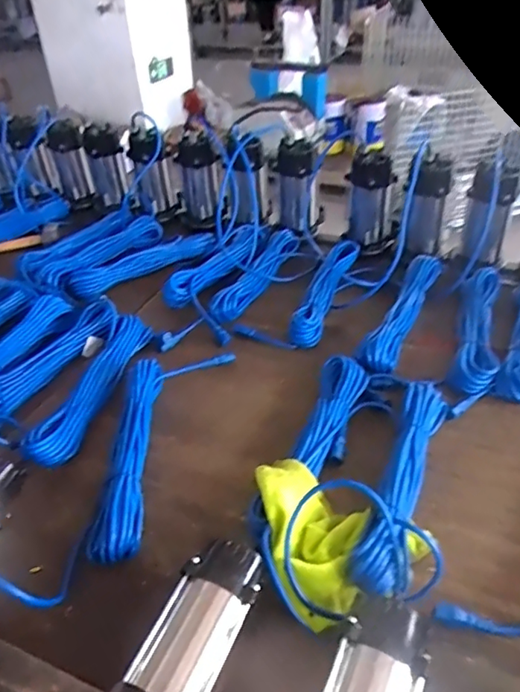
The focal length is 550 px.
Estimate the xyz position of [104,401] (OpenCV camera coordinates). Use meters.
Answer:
(-0.262, 0.093, 0.925)

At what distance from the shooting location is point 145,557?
0.686m

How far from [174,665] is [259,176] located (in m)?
1.047

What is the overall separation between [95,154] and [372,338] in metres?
0.858

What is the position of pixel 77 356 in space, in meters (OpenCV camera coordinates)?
(-0.338, 0.020, 1.020)

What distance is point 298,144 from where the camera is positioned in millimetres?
1156

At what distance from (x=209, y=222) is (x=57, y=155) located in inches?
17.35

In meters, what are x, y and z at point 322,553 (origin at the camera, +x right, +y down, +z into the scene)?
(0.074, 0.243, 0.642)

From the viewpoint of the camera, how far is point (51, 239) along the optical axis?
4.514 ft

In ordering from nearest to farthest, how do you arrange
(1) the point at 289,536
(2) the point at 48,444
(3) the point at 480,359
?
(1) the point at 289,536
(2) the point at 48,444
(3) the point at 480,359

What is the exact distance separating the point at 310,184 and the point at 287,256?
166mm

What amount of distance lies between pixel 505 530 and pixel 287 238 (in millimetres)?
772

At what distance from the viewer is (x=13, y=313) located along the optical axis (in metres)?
1.091

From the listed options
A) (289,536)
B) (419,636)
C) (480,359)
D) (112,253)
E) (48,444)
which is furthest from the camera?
(112,253)

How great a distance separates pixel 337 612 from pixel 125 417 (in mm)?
413

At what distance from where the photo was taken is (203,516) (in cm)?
76.1

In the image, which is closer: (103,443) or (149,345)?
(103,443)

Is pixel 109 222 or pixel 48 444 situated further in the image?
pixel 109 222

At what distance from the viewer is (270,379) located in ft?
3.187

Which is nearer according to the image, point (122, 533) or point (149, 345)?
point (122, 533)

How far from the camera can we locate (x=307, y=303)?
41.73 inches

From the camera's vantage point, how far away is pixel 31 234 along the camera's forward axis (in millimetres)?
1376

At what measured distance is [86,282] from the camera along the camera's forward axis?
1160mm
